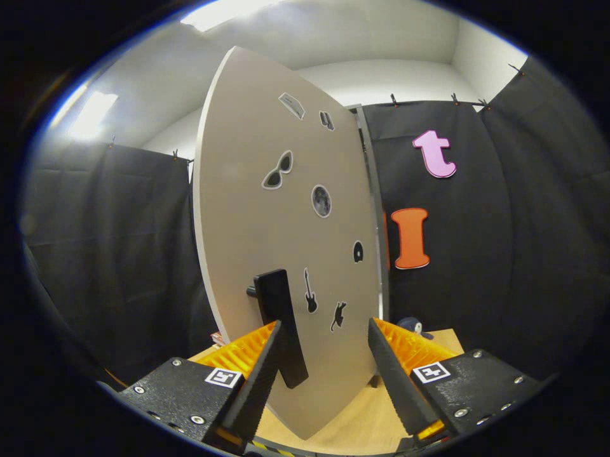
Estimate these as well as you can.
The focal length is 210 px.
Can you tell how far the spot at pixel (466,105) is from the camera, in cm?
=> 62
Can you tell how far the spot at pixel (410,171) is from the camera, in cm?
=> 79
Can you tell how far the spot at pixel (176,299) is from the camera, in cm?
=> 110
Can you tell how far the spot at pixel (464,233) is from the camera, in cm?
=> 68
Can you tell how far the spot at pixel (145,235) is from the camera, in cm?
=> 104
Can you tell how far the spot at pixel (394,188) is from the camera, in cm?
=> 82
